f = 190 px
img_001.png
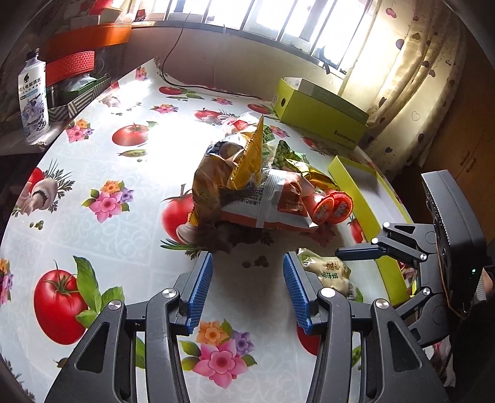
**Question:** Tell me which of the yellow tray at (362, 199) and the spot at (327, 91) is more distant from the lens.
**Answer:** spot at (327, 91)

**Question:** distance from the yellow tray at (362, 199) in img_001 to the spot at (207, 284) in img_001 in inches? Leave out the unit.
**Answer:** 10.5

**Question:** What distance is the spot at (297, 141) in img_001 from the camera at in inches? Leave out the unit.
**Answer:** 15.5

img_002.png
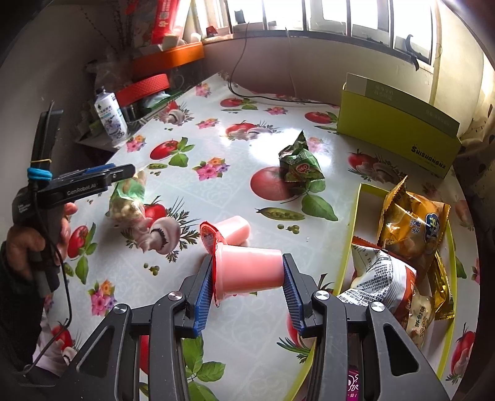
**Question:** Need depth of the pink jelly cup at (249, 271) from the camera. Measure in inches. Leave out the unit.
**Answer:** 4.0

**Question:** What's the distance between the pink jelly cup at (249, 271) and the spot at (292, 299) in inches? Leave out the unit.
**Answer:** 1.2

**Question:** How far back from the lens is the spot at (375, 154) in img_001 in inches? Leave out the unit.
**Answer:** 32.5

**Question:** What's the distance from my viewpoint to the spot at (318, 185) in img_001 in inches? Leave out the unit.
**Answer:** 10.2

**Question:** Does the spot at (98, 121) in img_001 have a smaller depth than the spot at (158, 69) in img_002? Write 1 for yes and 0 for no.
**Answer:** 1

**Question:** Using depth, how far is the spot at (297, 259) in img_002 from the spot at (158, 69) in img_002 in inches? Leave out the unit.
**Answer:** 29.3

